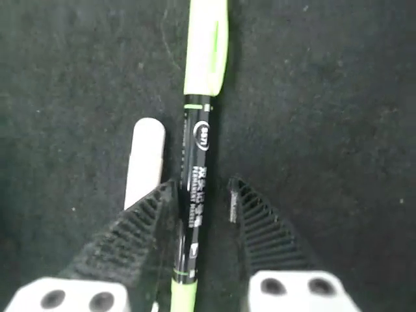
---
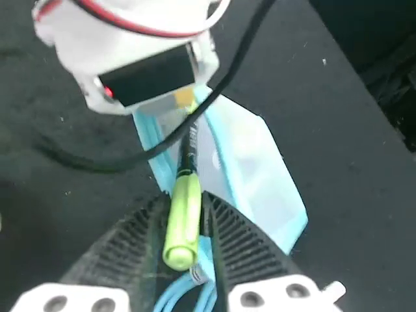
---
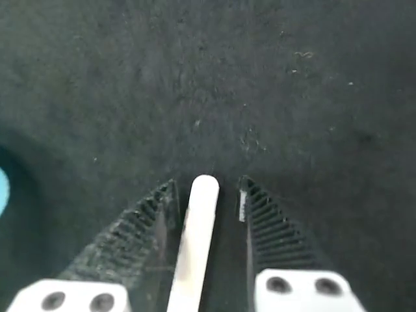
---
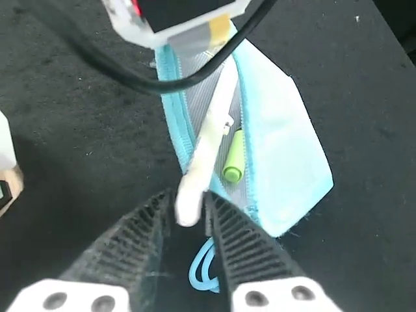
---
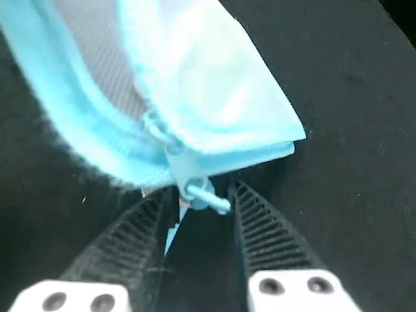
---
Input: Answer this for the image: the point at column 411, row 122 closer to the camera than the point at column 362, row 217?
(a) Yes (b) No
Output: (b) No
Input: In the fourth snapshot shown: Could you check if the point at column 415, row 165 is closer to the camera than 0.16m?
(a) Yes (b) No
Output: (b) No
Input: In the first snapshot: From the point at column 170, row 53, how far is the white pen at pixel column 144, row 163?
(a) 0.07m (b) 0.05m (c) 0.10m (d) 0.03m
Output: (b) 0.05m
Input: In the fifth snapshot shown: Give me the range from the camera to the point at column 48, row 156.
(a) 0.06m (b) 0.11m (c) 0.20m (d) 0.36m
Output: (c) 0.20m
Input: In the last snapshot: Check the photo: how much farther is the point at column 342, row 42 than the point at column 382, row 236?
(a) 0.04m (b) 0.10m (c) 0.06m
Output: (c) 0.06m
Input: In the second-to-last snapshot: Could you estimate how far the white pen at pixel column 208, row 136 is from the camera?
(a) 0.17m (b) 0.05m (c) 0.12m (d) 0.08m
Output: (a) 0.17m
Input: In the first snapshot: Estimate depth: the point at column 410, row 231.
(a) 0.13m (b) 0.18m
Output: (a) 0.13m
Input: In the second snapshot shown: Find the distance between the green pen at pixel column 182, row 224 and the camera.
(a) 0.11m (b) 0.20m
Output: (a) 0.11m
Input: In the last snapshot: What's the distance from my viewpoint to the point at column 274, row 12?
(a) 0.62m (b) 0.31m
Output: (b) 0.31m
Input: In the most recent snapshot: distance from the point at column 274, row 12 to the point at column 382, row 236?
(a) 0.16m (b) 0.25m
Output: (b) 0.25m
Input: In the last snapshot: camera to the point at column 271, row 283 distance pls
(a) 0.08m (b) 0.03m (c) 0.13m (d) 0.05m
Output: (a) 0.08m
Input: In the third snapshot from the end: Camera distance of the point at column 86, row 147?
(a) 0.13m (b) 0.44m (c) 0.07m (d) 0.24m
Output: (a) 0.13m
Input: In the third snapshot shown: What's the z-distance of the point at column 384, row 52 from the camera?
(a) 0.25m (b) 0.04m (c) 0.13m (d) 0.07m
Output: (c) 0.13m
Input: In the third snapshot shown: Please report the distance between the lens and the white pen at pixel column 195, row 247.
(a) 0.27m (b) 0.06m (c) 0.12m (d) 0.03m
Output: (c) 0.12m
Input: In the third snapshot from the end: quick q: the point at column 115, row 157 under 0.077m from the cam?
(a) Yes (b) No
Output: (b) No
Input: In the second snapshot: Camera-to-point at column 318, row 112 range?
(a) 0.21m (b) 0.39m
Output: (b) 0.39m
